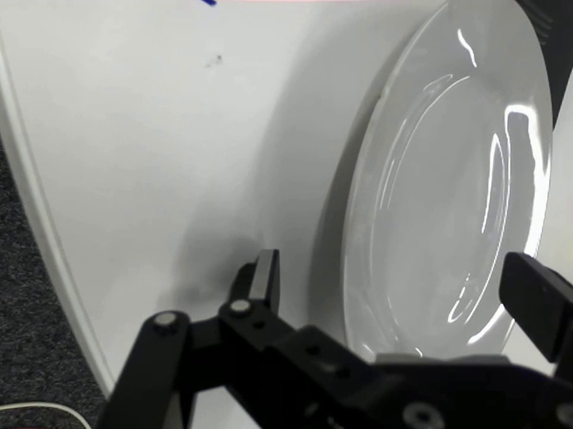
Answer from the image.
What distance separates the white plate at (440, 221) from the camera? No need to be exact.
23 cm.
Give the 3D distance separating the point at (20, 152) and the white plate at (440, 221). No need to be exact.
20 cm.
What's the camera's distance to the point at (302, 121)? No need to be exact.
16 cm.
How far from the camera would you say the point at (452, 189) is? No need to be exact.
24 cm.
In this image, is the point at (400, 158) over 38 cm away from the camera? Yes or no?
No.
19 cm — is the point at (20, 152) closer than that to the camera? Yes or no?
Yes.
